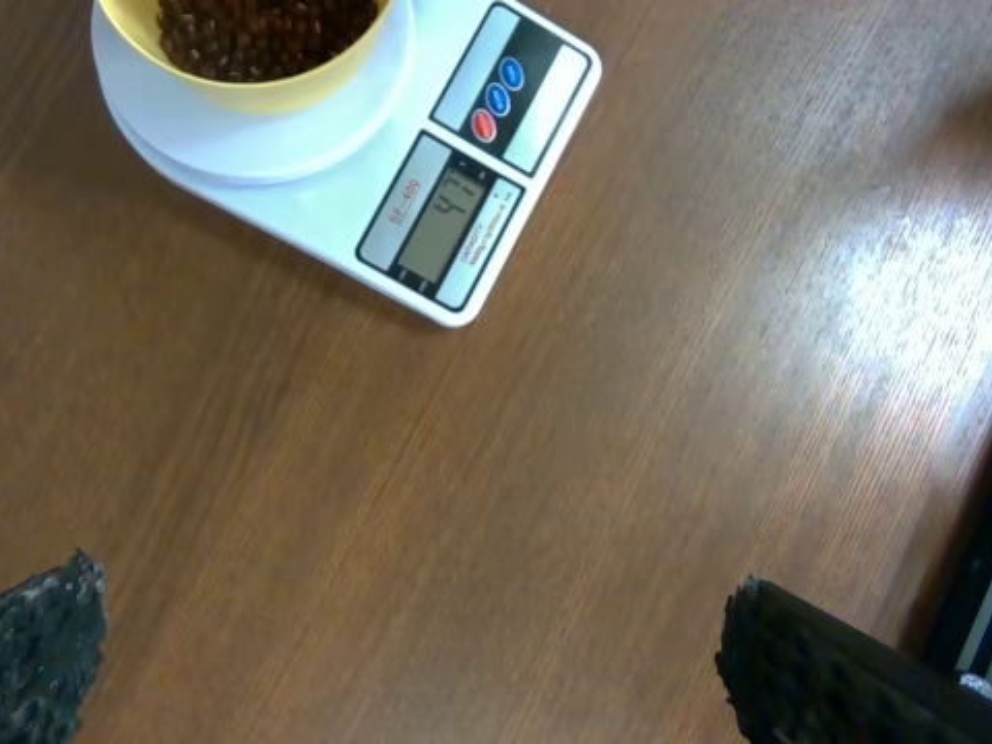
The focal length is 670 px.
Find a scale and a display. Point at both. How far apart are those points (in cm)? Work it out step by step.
Scale: at (393, 178), depth ≈ 30.5 cm
Display: at (449, 213), depth ≈ 30.7 cm
Difference in the image plane ≈ 3.0 cm
Depth difference = 30.7 − 30.5 = 0.2 cm
Straight-line distance = √(difference in the image plane² + depth difference²) = √(3.0² + 0.2²) = 3.0 cm
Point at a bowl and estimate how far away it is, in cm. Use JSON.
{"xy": [280, 96], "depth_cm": 25.5}
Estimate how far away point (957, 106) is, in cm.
33.8
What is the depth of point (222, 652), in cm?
30.3
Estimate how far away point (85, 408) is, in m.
0.313
